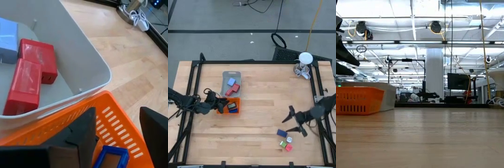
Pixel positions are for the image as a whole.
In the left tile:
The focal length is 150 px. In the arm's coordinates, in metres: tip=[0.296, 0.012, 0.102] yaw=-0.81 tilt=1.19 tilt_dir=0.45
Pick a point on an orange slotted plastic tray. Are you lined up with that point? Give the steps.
Orange slotted plastic tray: pixel (113, 123)
Spot straight below the gripper: (54, 153)
Error right in the image ≈ 0.057 m
Error up in the image ≈ 0.040 m
Image right, in the arm's axes = (cos(yaw), sin(yaw)) = (cos(-0.81), sin(-0.81)) = (0.689, -0.724)
Image up, in the arm's axes = (-sin(yaw), cos(yaw)) = (0.724, 0.689)
Move = error right × image right + error up × image up = 0.057 × (0.689, -0.724) + 0.040 × (0.724, 0.689) = (0.068, -0.014) m
Target = tip + move = (0.296, 0.012) + (0.068, -0.014) = (0.364, -0.002) m
Distance to move = √(0.068² + (-0.014)²) = 0.069 m
Lined up (within 0.02 m)? 0.069 ≥ 0.02, so no
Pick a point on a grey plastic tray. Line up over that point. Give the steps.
Grey plastic tray: pixel (92, 65)
Spot straight below the gripper: (54, 153)
Error right in the image ≈ 0.003 m
Error up in the image ≈ 0.098 m
Image right, in the arm's axes = (cos(yaw), sin(yaw)) = (cos(-0.81), sin(-0.81)) = (0.689, -0.724)
Image up, in the arm's axes = (-sin(yaw), cos(yaw)) = (0.724, 0.689)
Move = error right × image right + error up × image up = 0.003 × (0.689, -0.724) + 0.098 × (0.724, 0.689) = (0.073, 0.065) m
Target = tip + move = (0.296, 0.012) + (0.073, 0.065) = (0.369, 0.077) m
Distance to move = √(0.073² + 0.065²) = 0.098 m
Already lined up (within 0.02 m)? 0.098 ≥ 0.02, so no
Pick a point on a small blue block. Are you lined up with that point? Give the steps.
Small blue block: pixel (109, 157)
Spot straight below the gripper: (54, 153)
Error right in the image ≈ 0.069 m
Error up in the image ≈ 0.005 m, after correcting for the viewing angle (in raw pixels, the point is below the landing spot)
Image right, in the arm's axes = (cos(yaw), sin(yaw)) = (cos(-0.81), sin(-0.81)) = (0.689, -0.724)
Image up, in the arm's axes = (-sin(yaw), cos(yaw)) = (0.724, 0.689)
Move = error right × image right + error up × image up = 0.069 × (0.689, -0.724) + 0.005 × (0.724, 0.689) = (0.051, -0.047) m
Target = tip + move = (0.296, 0.012) + (0.051, -0.047) = (0.347, -0.035) m
Distance to move = √(0.051² + (-0.047)²) = 0.069 m
Lined up (within 0.02 m)? 0.069 ≥ 0.02, so no
